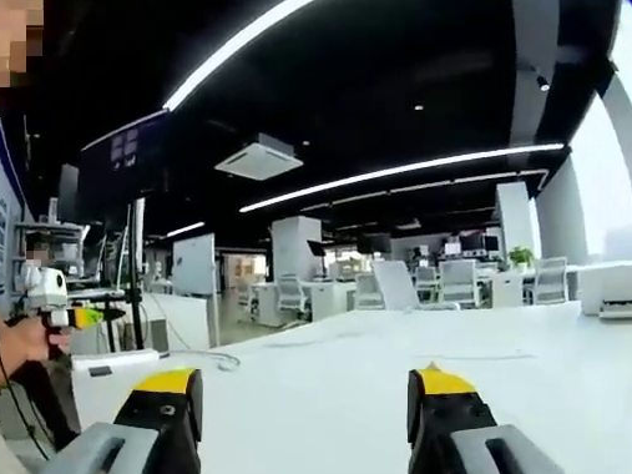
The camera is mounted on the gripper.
the point at [375, 169] camera range:
4.40 m
the power strip at [116, 357] camera range:
0.41 m
the point at [316, 417] camera range:
0.29 m
the point at [238, 257] camera range:
5.09 m
the point at [483, 218] camera range:
4.91 m
